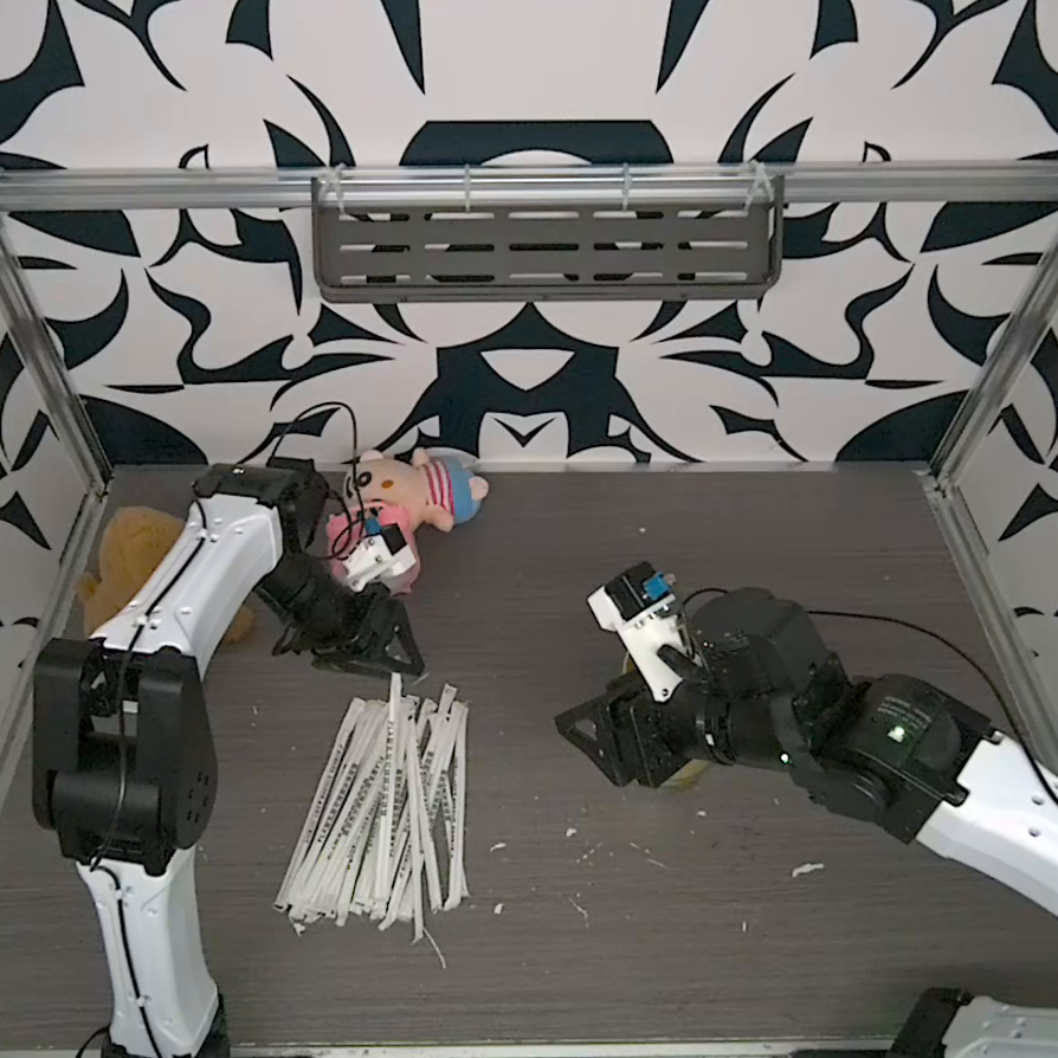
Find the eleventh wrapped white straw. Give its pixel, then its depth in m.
(457, 886), 0.866 m
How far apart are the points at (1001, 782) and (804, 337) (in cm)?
76.9
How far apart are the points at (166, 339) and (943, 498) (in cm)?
106.2
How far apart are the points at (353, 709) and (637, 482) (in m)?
0.52
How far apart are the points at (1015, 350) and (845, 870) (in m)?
0.67
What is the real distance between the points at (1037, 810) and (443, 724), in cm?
61.0
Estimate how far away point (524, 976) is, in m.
0.83
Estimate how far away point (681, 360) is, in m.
1.16
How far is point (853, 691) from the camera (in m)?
0.56
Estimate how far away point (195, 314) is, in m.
1.09
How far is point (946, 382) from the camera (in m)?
1.17
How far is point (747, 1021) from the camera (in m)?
0.81
